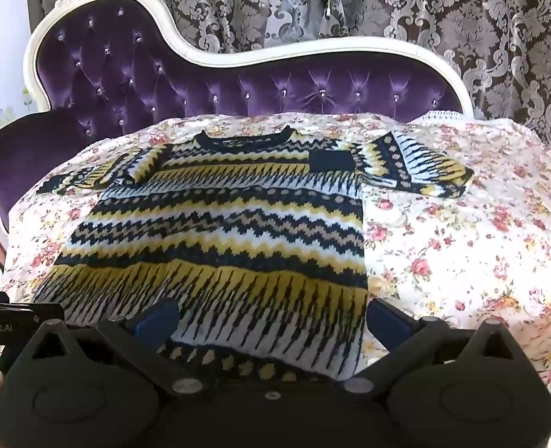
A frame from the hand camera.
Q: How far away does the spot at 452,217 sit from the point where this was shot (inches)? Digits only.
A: 12.1
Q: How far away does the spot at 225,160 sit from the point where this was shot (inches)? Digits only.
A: 17.8
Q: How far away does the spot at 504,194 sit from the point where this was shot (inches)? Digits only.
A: 13.2
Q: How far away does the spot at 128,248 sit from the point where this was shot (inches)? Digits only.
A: 11.8
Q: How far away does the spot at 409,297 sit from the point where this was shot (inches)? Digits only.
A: 9.7
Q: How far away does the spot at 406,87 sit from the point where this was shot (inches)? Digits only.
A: 23.0
